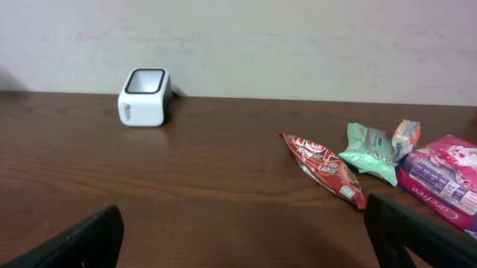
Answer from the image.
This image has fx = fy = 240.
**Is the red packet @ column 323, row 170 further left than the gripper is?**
no

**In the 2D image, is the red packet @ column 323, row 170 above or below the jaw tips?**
above

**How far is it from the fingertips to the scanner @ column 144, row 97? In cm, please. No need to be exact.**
42 centimeters

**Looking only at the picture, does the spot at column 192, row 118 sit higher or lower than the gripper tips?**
higher

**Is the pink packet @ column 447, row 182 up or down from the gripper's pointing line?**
down

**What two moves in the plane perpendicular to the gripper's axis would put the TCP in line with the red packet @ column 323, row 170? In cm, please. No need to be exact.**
12 centimeters right, 12 centimeters down

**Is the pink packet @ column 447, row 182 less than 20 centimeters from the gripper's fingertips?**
no

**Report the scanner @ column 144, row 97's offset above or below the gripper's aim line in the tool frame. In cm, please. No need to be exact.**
6 centimeters down

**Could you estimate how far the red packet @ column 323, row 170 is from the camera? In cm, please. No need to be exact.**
34 centimeters

